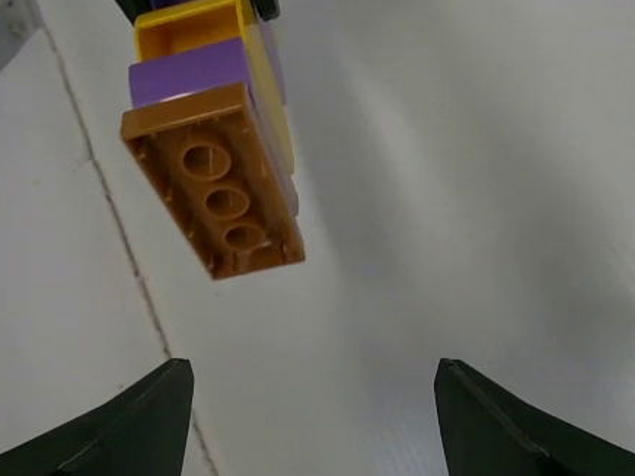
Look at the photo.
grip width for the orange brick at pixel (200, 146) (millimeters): 32
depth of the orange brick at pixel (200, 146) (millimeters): 147
